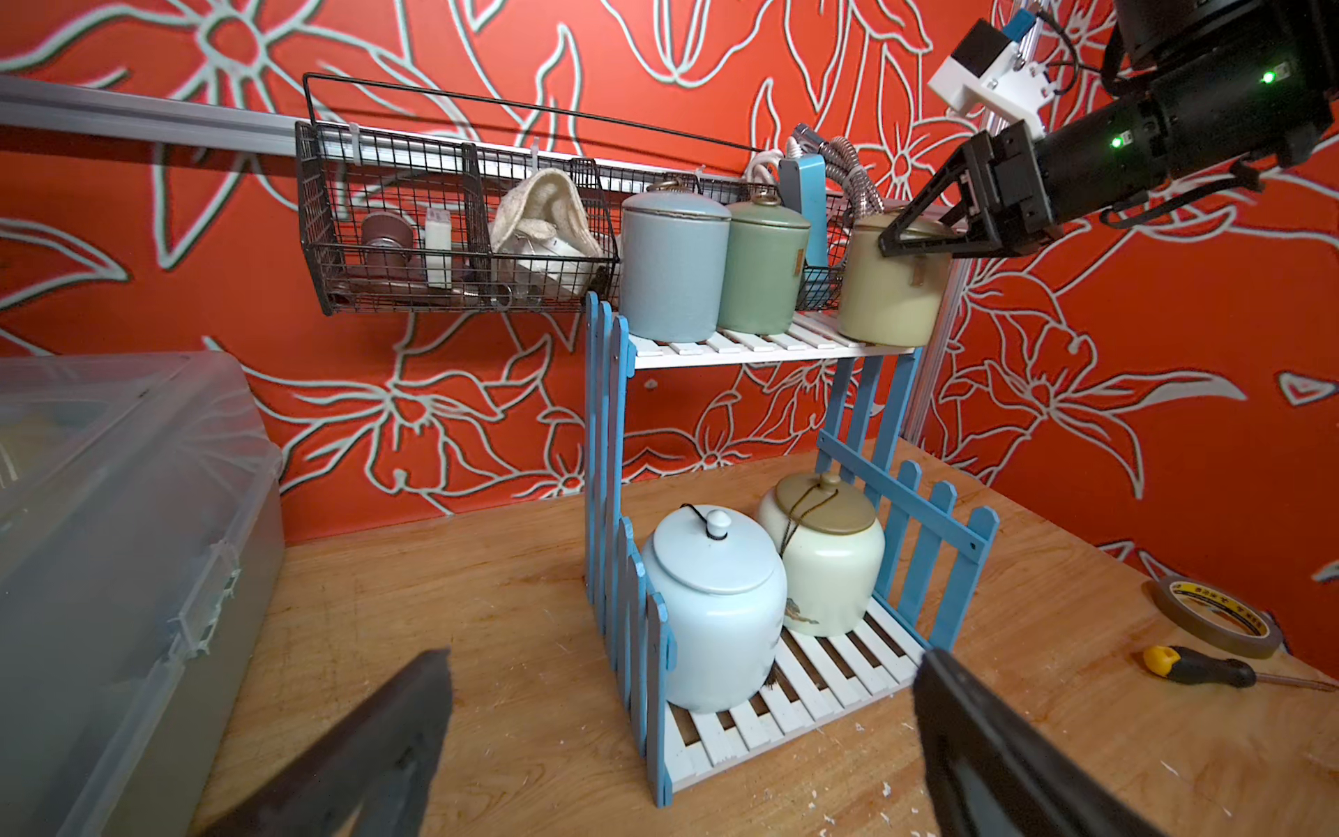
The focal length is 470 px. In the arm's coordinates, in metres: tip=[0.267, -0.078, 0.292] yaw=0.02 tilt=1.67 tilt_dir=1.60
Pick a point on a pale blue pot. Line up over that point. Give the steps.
Pale blue pot: at (717, 616)
Where the gripper would land: below the image
Offset right in the image ≈ 0.042 m
Offset up in the image ≈ 0.183 m
Image right, in the arm's axes = (cos(yaw), sin(yaw)) = (cos(0.02), sin(0.02)) = (1.000, 0.020)
Image up, in the arm's axes = (-sin(yaw), cos(yaw)) = (-0.020, 1.000)
Move = offset right × image right + offset up × image up = 0.042 × (1.000, 0.020) + 0.183 × (-0.020, 1.000) = (0.038, 0.184) m
Target = tip + move = (0.267, -0.078) + (0.038, 0.184) = (0.305, 0.106) m
Length of the move = √(0.038² + 0.184²) = 0.188 m
Lined up before moving (within 0.02 m)? 0.188 ≥ 0.02, so no
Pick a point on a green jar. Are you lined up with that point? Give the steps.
Green jar: at (761, 267)
Where the gripper would land: below the image
Offset right in the image ≈ 0.060 m
Offset up in the image ≈ 0.299 m
Image right, in the arm's axes = (cos(yaw), sin(yaw)) = (cos(0.02), sin(0.02)) = (1.000, 0.020)
Image up, in the arm's axes = (-sin(yaw), cos(yaw)) = (-0.020, 1.000)
Move = offset right × image right + offset up × image up = 0.060 × (1.000, 0.020) + 0.299 × (-0.020, 1.000) = (0.054, 0.300) m
Target = tip + move = (0.267, -0.078) + (0.054, 0.300) = (0.321, 0.222) m
Length of the move = √(0.054² + 0.300²) = 0.305 m
Lined up (within 0.02 m)? 0.305 ≥ 0.02, so no
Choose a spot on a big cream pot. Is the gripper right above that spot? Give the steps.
Big cream pot: at (825, 566)
Where the gripper would land: below the image
Offset right in the image ≈ 0.149 m
Offset up in the image ≈ 0.273 m
Image right, in the arm's axes = (cos(yaw), sin(yaw)) = (cos(0.02), sin(0.02)) = (1.000, 0.020)
Image up, in the arm's axes = (-sin(yaw), cos(yaw)) = (-0.020, 1.000)
Move = offset right × image right + offset up × image up = 0.149 × (1.000, 0.020) + 0.273 × (-0.020, 1.000) = (0.144, 0.276) m
Target = tip + move = (0.267, -0.078) + (0.144, 0.276) = (0.411, 0.198) m
Length of the move = √(0.144² + 0.276²) = 0.311 m
Lined up (within 0.02 m)? 0.311 ≥ 0.02, so no
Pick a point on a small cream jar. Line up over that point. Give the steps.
Small cream jar: at (888, 297)
Where the gripper would land: below the image
Offset right in the image ≈ 0.163 m
Offset up in the image ≈ 0.302 m
Image right, in the arm's axes = (cos(yaw), sin(yaw)) = (cos(0.02), sin(0.02)) = (1.000, 0.020)
Image up, in the arm's axes = (-sin(yaw), cos(yaw)) = (-0.020, 1.000)
Move = offset right × image right + offset up × image up = 0.163 × (1.000, 0.020) + 0.302 × (-0.020, 1.000) = (0.157, 0.305) m
Target = tip + move = (0.267, -0.078) + (0.157, 0.305) = (0.424, 0.227) m
Length of the move = √(0.157² + 0.305²) = 0.343 m
Lined up before moving (within 0.02 m)? 0.343 ≥ 0.02, so no
